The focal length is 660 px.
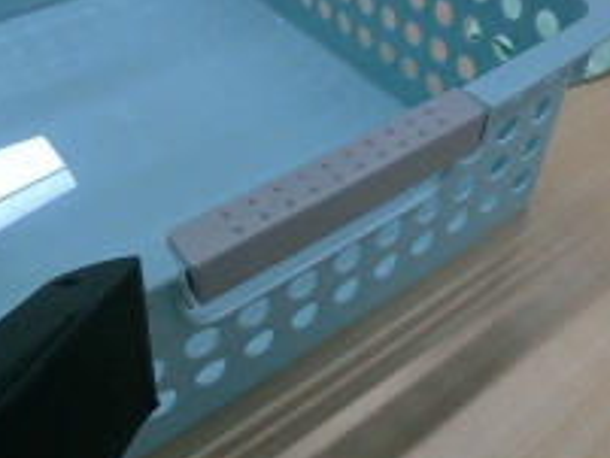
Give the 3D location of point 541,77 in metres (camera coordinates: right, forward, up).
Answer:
(0.059, 0.159, 0.038)

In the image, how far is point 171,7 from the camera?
0.36 m

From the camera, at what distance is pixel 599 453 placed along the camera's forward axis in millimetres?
176

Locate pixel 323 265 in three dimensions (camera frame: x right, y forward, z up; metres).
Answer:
(0.005, 0.176, -0.010)

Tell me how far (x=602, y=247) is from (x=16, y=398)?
0.21 metres

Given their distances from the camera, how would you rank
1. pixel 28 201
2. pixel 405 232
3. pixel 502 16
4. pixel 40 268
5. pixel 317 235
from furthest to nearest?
pixel 28 201 > pixel 40 268 > pixel 502 16 > pixel 405 232 > pixel 317 235

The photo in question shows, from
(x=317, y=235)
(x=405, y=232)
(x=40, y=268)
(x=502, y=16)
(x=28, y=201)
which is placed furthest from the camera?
(x=28, y=201)

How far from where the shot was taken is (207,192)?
0.852 feet

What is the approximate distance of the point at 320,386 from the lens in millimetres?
198

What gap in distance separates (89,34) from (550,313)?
26.2 centimetres

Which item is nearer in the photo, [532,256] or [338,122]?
[532,256]

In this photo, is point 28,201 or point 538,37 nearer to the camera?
point 538,37

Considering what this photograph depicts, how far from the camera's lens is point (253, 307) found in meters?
0.18

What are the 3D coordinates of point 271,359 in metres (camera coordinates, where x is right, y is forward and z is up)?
(-0.009, 0.193, -0.038)

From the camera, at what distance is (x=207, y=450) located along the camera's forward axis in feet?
0.62

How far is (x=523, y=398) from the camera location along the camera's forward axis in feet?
0.62

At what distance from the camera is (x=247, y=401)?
19.7 cm

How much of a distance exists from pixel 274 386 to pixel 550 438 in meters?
0.08

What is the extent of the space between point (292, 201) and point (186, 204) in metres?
0.13

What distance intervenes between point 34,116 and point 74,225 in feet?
0.24

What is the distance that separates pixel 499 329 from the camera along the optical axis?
0.21 m

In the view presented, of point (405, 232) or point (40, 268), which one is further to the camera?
point (40, 268)

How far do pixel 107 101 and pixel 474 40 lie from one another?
0.17 m
